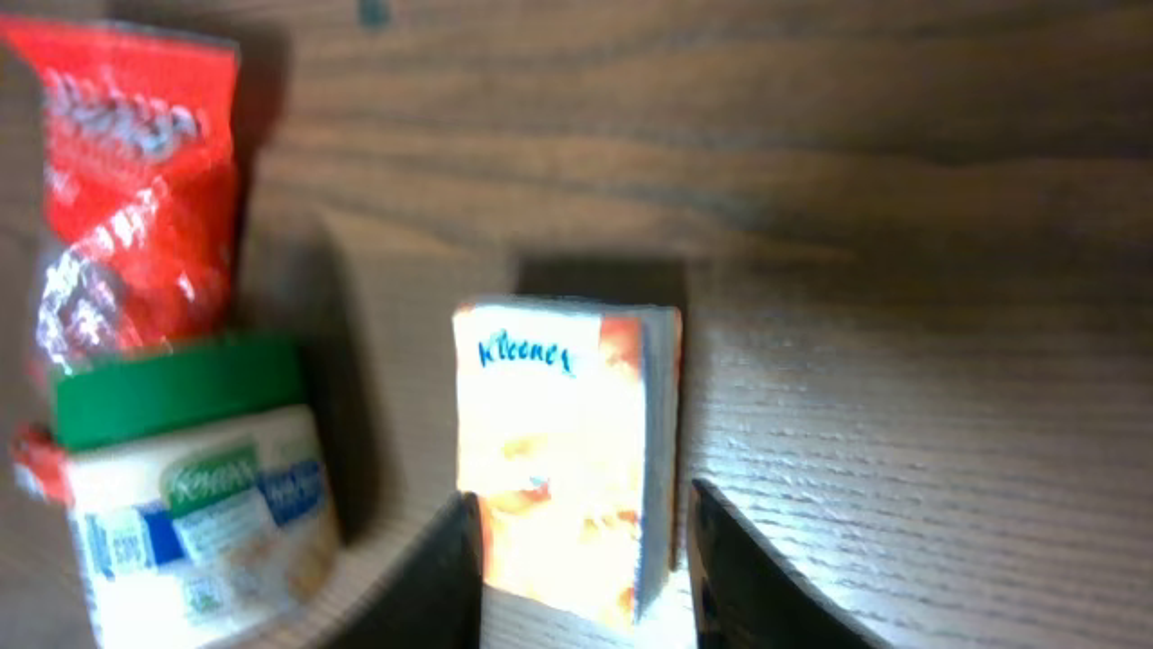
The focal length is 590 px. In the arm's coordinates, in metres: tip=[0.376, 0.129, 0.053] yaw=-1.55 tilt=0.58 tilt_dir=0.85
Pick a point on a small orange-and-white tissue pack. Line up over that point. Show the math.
Small orange-and-white tissue pack: at (566, 363)
Spot straight below the gripper: (639, 478)
Error right in the image ≈ -0.017 m
Error up in the image ≈ 0.023 m
Image right, in the arm's axes = (cos(yaw), sin(yaw)) = (cos(-1.55), sin(-1.55)) = (0.021, -1.000)
Image up, in the arm's axes = (-sin(yaw), cos(yaw)) = (1.000, 0.021)
Move = error right * image right + error up * image up = -0.017 * (0.021, -1.000) + 0.023 * (1.000, 0.021) = (0.023, 0.017) m
Goal = tip + move = (0.376, 0.129) + (0.023, 0.017) = (0.399, 0.146) m
Distance to move = sqrt(0.023^2 + 0.017^2) = 0.029 m
Already lined up (within 0.02 m)? 0.029 >= 0.02, so no
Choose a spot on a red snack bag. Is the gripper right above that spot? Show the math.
Red snack bag: at (137, 83)
Spot straight below the gripper: (639, 478)
Error right in the image ≈ -0.180 m
Error up in the image ≈ 0.109 m
Image right, in the arm's axes = (cos(yaw), sin(yaw)) = (cos(-1.55), sin(-1.55)) = (0.021, -1.000)
Image up, in the arm's axes = (-sin(yaw), cos(yaw)) = (1.000, 0.021)
Move = error right * image right + error up * image up = -0.180 * (0.021, -1.000) + 0.109 * (1.000, 0.021) = (0.105, 0.182) m
Goal = tip + move = (0.376, 0.129) + (0.105, 0.182) = (0.481, 0.311) m
Distance to move = sqrt(0.105^2 + 0.182^2) = 0.210 m
Lined up (within 0.02 m)? 0.210 >= 0.02, so no
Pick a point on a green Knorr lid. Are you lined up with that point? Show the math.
Green Knorr lid: at (229, 377)
Spot straight below the gripper: (639, 478)
Error right in the image ≈ -0.122 m
Error up in the image ≈ 0.014 m
Image right, in the arm's axes = (cos(yaw), sin(yaw)) = (cos(-1.55), sin(-1.55)) = (0.021, -1.000)
Image up, in the arm's axes = (-sin(yaw), cos(yaw)) = (1.000, 0.021)
Move = error right * image right + error up * image up = -0.122 * (0.021, -1.000) + 0.014 * (1.000, 0.021) = (0.011, 0.122) m
Goal = tip + move = (0.376, 0.129) + (0.011, 0.122) = (0.387, 0.251) m
Distance to move = sqrt(0.011^2 + 0.122^2) = 0.122 m
Lined up (within 0.02 m)? 0.122 >= 0.02, so no
